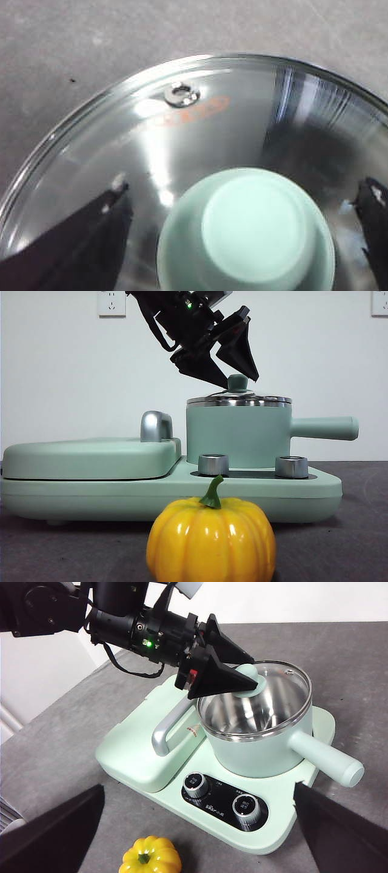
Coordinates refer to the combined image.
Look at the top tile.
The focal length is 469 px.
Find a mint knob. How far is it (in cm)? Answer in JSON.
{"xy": [246, 250], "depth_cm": 10.9}
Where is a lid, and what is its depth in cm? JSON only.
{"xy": [217, 144], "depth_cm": 18.5}
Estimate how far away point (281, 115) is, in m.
0.186
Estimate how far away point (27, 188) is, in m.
0.156
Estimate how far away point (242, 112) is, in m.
0.186
